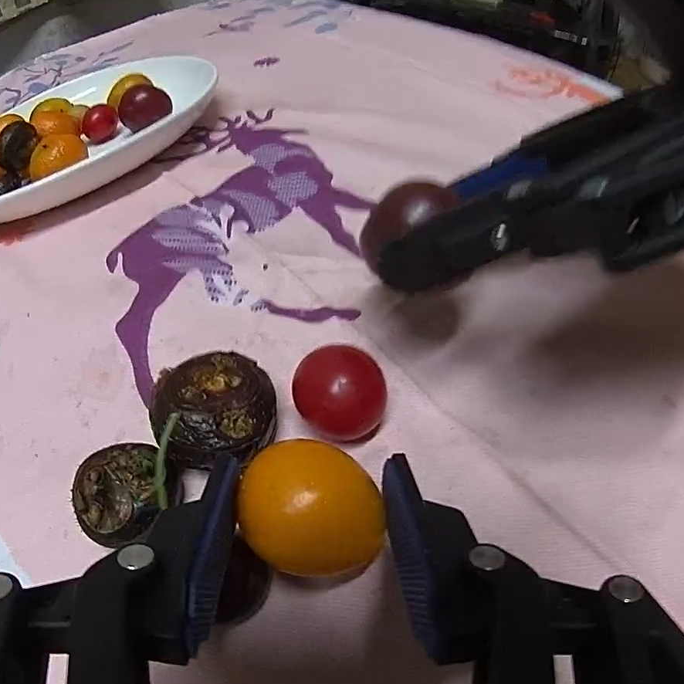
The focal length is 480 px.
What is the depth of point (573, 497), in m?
0.133
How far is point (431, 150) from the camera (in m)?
0.274
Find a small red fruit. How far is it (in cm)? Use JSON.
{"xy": [99, 123], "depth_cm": 30.3}
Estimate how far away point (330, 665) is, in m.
0.112
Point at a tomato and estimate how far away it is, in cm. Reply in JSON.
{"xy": [339, 391], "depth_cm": 14.4}
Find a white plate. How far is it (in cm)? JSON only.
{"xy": [189, 78], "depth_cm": 35.1}
